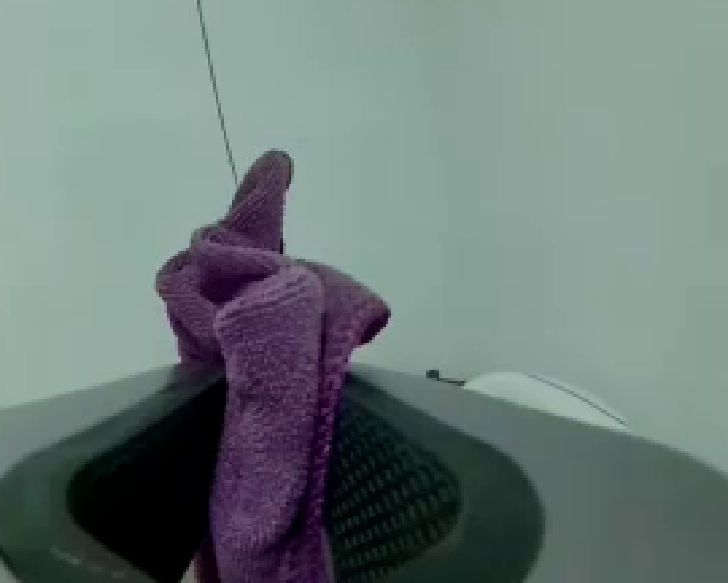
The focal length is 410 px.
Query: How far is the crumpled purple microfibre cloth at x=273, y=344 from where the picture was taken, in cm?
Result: Maybe 9.3 centimeters.
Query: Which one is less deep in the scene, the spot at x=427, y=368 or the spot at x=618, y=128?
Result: The spot at x=618, y=128 is nearer the lens.
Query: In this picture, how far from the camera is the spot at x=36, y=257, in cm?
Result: I'd estimate 86.0 centimeters.
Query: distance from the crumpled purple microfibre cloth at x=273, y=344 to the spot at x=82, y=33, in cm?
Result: It's about 116.2 centimeters.
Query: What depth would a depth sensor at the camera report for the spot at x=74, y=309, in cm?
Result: The spot at x=74, y=309 sits about 93.8 centimeters away.
